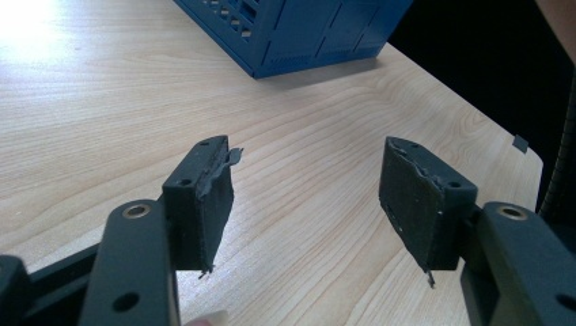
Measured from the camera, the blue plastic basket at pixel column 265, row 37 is 25.6 cm away.
